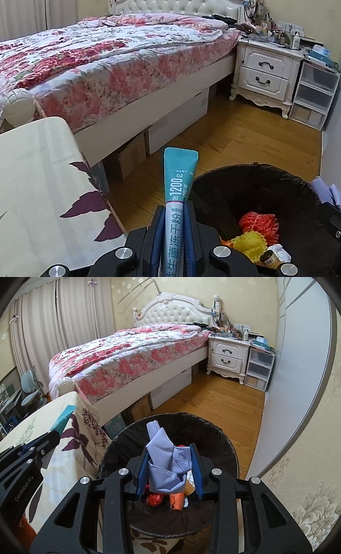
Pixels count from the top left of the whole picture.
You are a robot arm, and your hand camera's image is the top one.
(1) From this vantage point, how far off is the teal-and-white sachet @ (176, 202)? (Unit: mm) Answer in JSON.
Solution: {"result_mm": 120}
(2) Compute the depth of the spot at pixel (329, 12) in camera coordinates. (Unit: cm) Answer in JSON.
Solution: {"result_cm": 129.9}
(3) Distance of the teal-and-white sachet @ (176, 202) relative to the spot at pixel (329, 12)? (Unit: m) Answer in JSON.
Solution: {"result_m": 2.169}
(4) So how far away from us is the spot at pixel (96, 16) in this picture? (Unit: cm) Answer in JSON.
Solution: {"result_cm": 273.7}
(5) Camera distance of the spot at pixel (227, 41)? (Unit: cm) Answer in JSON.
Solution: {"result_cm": 141.3}
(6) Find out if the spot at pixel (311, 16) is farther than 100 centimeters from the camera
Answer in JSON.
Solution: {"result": true}
